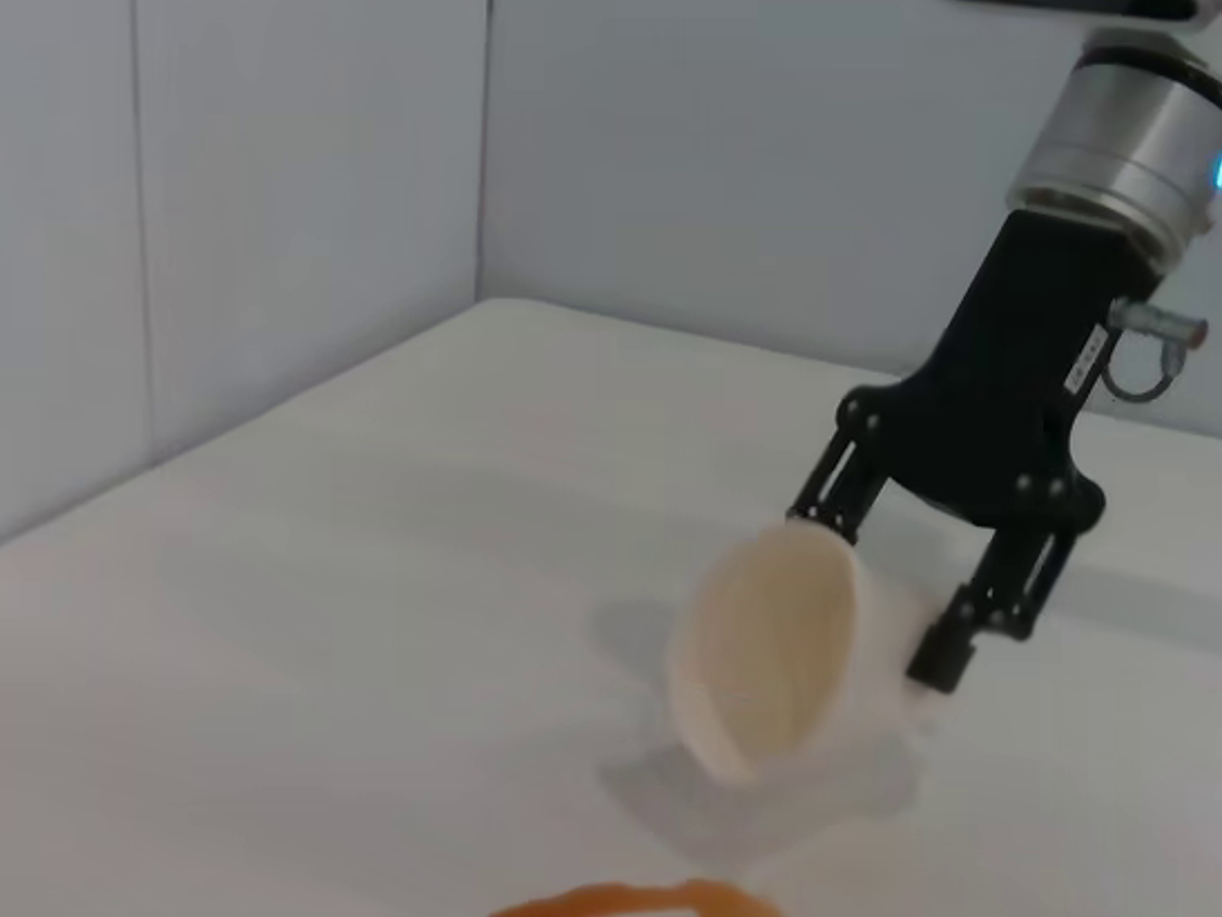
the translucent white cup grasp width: 3.3 inches.
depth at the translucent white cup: 16.4 inches.
